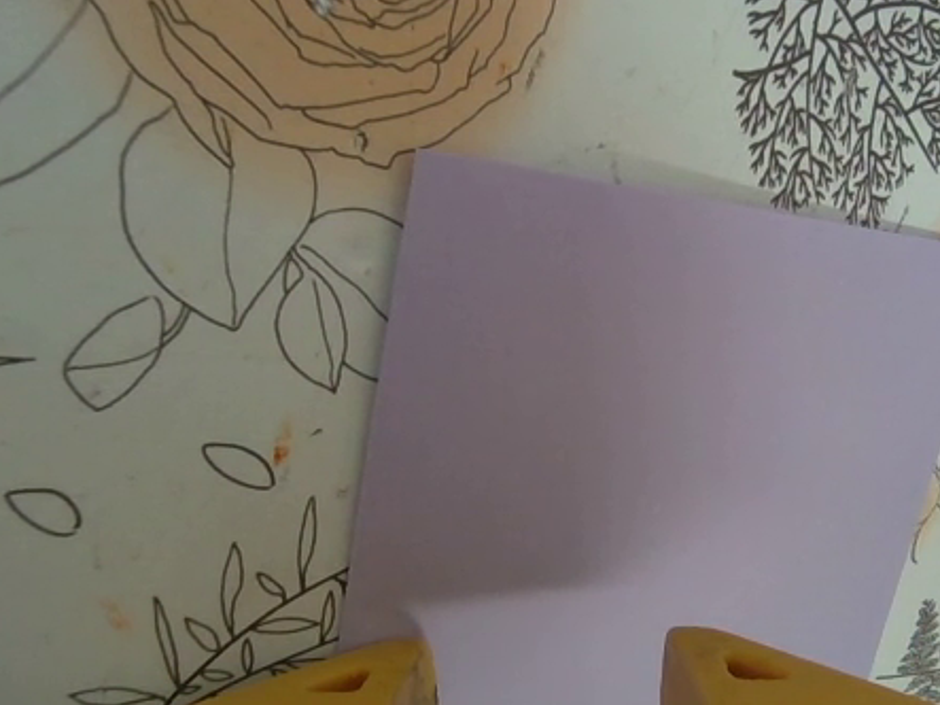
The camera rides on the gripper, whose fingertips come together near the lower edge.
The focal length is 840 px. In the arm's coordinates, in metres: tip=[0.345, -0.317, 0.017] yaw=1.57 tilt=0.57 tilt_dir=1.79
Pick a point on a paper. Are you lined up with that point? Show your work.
Paper: pixel (665, 425)
Spot straight below the gripper: (513, 639)
Offset right in the picture: about 0.022 m
Offset up in the picture: about 0.022 m
Picture right, in the arm's axes = (cos(yaw), sin(yaw)) = (cos(1.57), sin(1.57)) = (0.001, 1.000)
Picture up, in the arm's axes = (-sin(yaw), cos(yaw)) = (-1.000, 0.001)
Move = offset right * picture right + offset up * picture up = 0.022 * (0.001, 1.000) + 0.022 * (-1.000, 0.001) = (-0.022, 0.022) m
Goal = tip + move = (0.345, -0.317) + (-0.022, 0.022) = (0.323, -0.295) m
Distance to move = sqrt((-0.022)^2 + 0.022^2) = 0.031 m
Lined up (within 0.02 m)? 0.031 >= 0.02, so no
